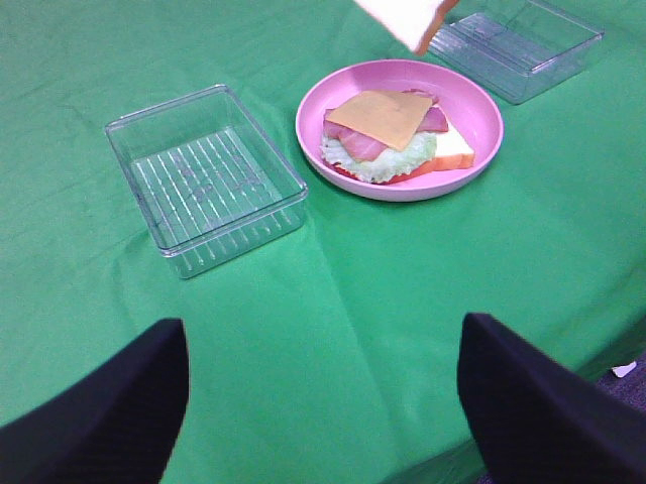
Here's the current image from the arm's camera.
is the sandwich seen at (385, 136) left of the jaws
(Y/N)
N
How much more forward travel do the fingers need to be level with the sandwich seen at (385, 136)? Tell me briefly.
The axial distance from the jaws to the sandwich seen at (385, 136) is 14.7 inches.
